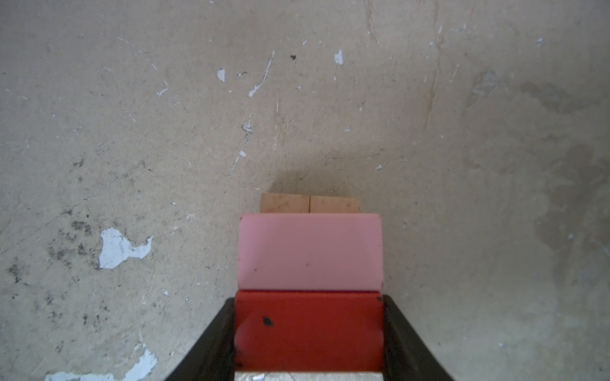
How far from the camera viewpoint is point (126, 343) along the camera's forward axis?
0.115 meters

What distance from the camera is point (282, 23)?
13.3 cm

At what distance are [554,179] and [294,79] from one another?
0.156m

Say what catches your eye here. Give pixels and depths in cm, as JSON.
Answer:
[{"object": "red brick", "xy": [308, 330], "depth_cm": 8.5}, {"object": "pink brick", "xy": [310, 252], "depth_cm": 8.9}]

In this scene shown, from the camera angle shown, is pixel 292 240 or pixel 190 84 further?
pixel 190 84

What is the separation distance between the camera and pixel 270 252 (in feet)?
0.294

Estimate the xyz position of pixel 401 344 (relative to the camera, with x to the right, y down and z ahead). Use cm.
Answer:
(3.1, 4.7, 6.9)

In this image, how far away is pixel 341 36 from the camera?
13.1 cm

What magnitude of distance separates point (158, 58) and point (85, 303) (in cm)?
13.9

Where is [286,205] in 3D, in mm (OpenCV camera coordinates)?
(-9, 8, 107)

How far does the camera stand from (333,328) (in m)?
0.085

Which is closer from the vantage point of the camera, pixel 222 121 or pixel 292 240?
pixel 292 240

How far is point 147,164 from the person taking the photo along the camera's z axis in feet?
0.411

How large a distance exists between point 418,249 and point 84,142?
0.662ft

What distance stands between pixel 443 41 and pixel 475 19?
0.025 m

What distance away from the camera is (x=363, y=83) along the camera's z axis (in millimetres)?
128

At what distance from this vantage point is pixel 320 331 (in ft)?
0.278

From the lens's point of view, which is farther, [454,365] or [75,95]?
[75,95]
